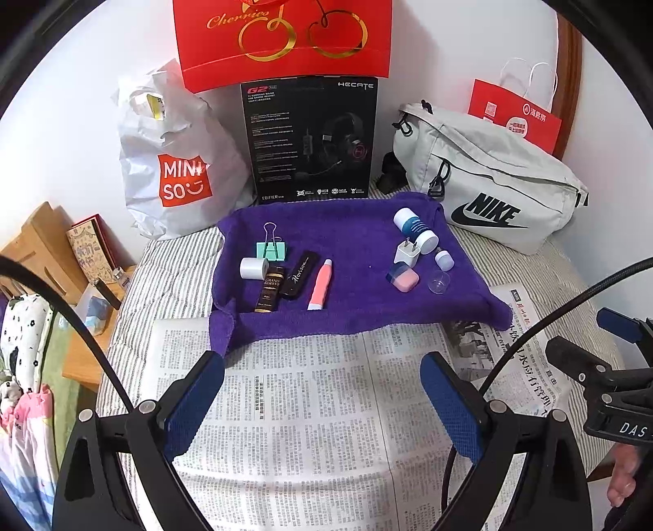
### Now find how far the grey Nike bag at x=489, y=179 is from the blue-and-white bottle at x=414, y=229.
roughly 16.6 centimetres

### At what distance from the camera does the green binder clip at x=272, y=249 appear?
roughly 34.2 centimetres

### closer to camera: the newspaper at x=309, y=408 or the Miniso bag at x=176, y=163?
the newspaper

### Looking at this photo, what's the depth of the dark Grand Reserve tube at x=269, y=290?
roughly 30.3 centimetres

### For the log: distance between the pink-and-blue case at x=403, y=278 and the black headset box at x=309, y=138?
roughly 26.3 centimetres

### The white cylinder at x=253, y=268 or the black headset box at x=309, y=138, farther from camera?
the black headset box

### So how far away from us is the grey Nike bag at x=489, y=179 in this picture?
roughly 31.5 centimetres

